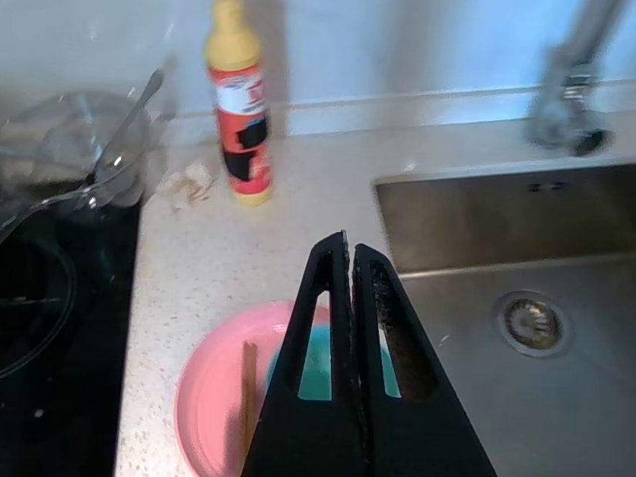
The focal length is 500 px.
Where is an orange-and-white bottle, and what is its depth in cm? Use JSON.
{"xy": [233, 49], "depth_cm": 45.9}
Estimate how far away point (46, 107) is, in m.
0.618
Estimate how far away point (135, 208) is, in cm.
64.7
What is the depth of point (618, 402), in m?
0.690
